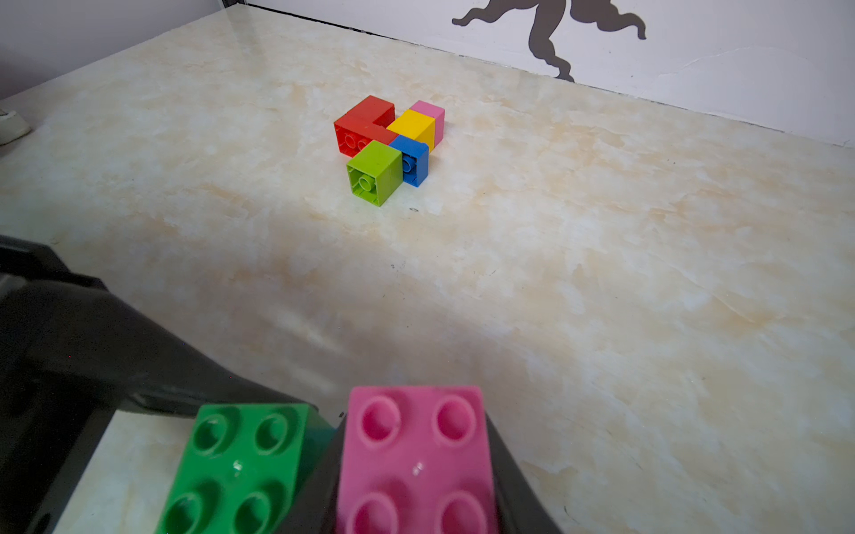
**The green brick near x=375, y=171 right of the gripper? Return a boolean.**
False

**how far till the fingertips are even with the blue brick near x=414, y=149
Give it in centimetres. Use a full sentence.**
Along where the gripper points, the separation between its tips and the blue brick near x=414, y=149 is 21.2 cm.

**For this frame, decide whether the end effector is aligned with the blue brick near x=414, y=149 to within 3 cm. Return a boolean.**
False

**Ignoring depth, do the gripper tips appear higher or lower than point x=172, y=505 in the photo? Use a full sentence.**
In the photo, the gripper tips appear higher than point x=172, y=505.

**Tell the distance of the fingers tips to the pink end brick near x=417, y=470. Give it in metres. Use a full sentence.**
The straight-line distance between the gripper tips and the pink end brick near x=417, y=470 is 0.035 m.

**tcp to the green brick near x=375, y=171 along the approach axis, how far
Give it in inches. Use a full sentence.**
Along the gripper's pointing direction, the green brick near x=375, y=171 lies ahead of the fingertips by 7.4 in.

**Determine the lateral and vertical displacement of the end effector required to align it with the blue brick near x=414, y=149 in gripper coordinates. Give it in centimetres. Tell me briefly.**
Shift 0.4 cm left and 4.9 cm up.

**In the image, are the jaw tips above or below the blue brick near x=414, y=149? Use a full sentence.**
The jaw tips appear below the blue brick near x=414, y=149 in the image.

